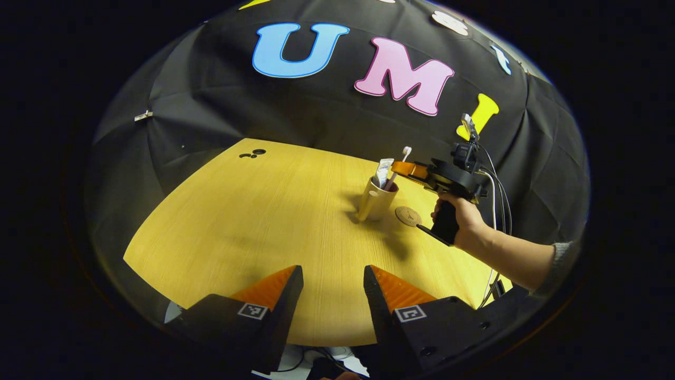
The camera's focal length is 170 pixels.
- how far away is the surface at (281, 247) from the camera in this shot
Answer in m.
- It's roughly 0.296 m from the lens.
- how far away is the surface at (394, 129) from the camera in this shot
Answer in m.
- It's roughly 0.611 m from the lens.
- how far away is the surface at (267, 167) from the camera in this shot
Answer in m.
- It's roughly 0.510 m from the lens.
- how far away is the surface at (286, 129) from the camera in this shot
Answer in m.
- It's roughly 0.628 m from the lens.
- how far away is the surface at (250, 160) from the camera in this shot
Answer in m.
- It's roughly 0.522 m from the lens.
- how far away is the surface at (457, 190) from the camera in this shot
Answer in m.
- It's roughly 0.228 m from the lens.
